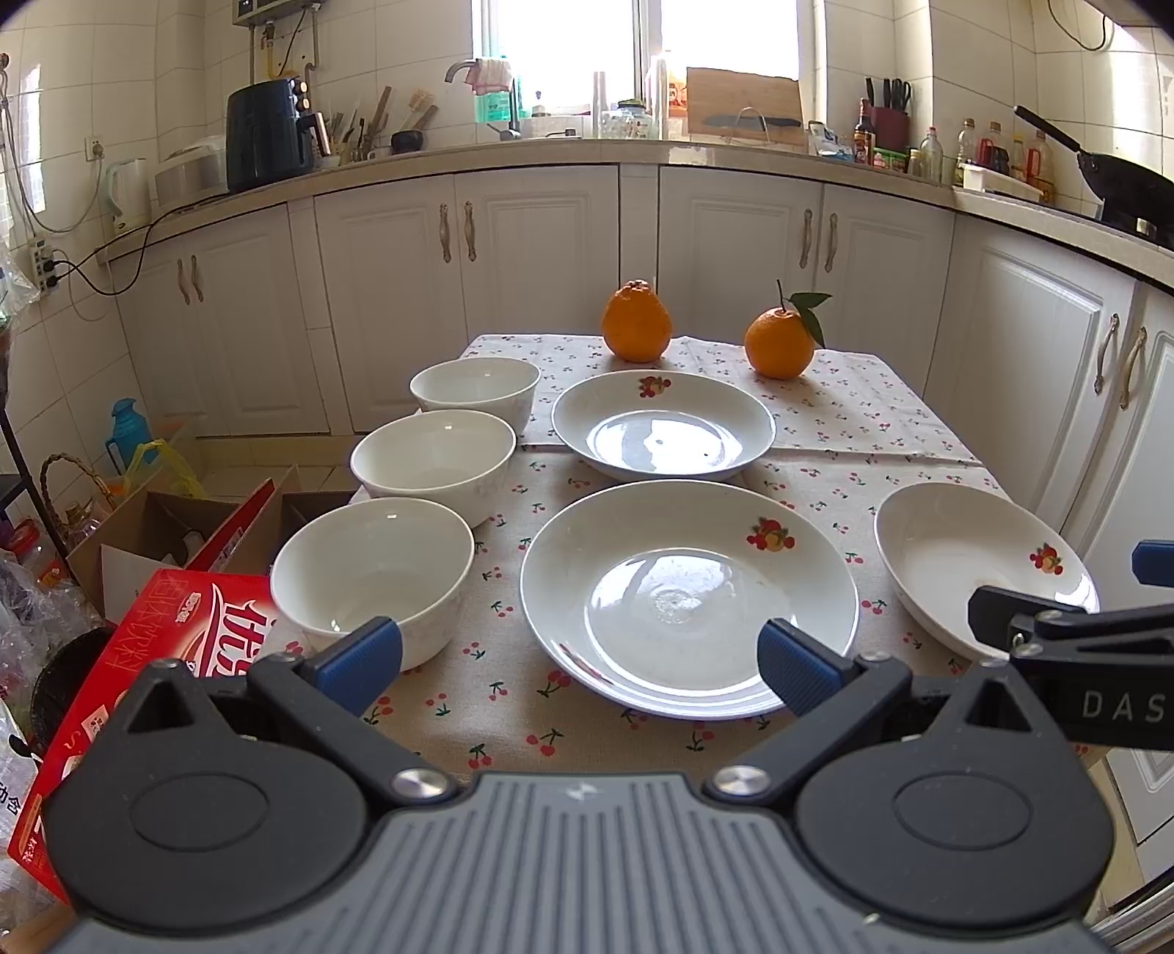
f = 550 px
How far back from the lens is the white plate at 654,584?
318 mm
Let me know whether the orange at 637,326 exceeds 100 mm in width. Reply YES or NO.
NO
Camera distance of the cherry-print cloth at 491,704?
253 mm
